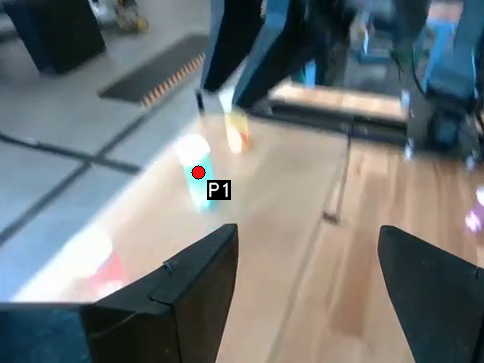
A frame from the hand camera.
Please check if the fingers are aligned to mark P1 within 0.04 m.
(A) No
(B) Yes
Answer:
A
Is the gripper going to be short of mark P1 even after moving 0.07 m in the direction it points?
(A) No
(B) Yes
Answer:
B
